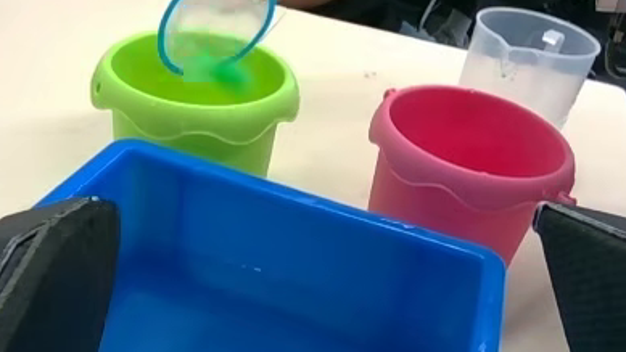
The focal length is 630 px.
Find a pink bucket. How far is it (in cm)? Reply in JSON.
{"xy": [432, 129], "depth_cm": 38.2}
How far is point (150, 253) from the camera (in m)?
0.316
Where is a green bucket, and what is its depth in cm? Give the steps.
Position in the image: (218, 121)
Edge pixels: (96, 67), (292, 120)
Size in pixels = √((292 − 96)² + (120 − 67)²) = 203 px
True size ≈ 11.2 cm
Depth = focal length × true size / size in pixels = 630 × 11.2 / 203 = 34.8 cm
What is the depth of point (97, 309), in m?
0.087
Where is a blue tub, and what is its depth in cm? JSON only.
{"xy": [277, 312], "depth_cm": 30.6}
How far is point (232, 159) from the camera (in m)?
0.355
